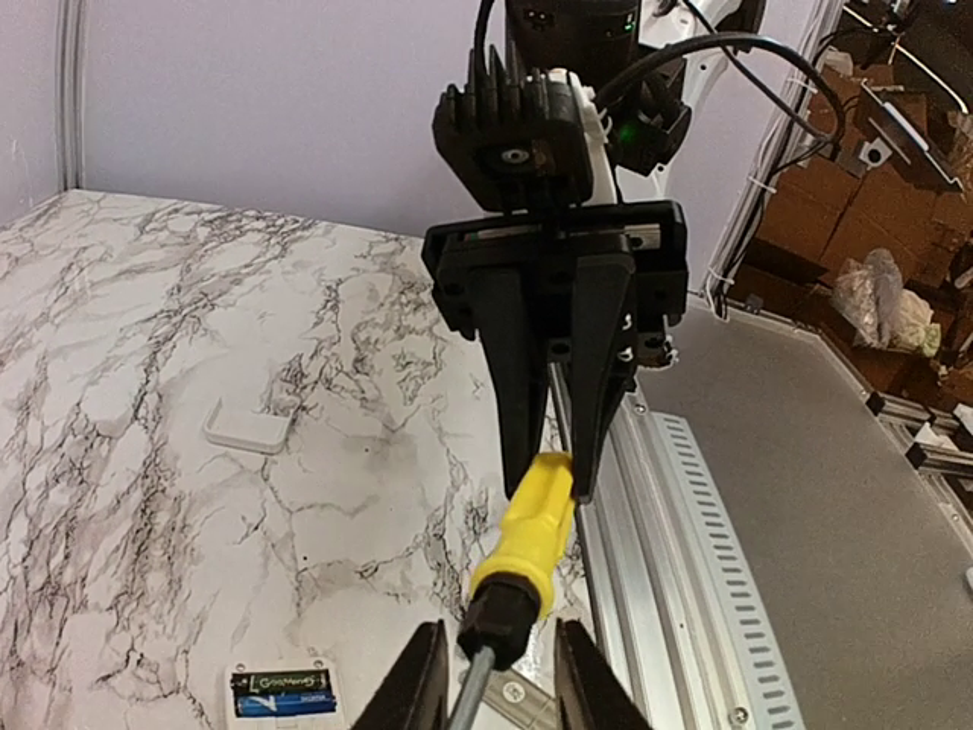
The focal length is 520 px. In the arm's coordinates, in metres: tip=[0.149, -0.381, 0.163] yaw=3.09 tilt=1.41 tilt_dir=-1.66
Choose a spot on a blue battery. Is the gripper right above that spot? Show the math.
Blue battery: at (312, 703)
Where the gripper would land: (501, 643)
Error right in the picture ≈ -0.049 m
Error up in the picture ≈ 0.024 m (measured parallel to the ground, though from here the point appears below the landing spot)
Picture right, in the arm's axes = (cos(yaw), sin(yaw)) = (cos(3.09), sin(3.09)) = (-0.999, 0.052)
Picture up, in the arm's axes = (-sin(yaw), cos(yaw)) = (-0.052, -0.999)
Move = error right * picture right + error up * picture up = -0.049 * (-0.999, 0.052) + 0.024 * (-0.052, -0.999) = (0.048, -0.027) m
Goal = tip + move = (0.149, -0.381) + (0.048, -0.027) = (0.197, -0.408) m
Length of the move = sqrt(0.048^2 + (-0.027)^2) = 0.055 m
Lined up (within 0.02 m)? 0.055 >= 0.02, so no
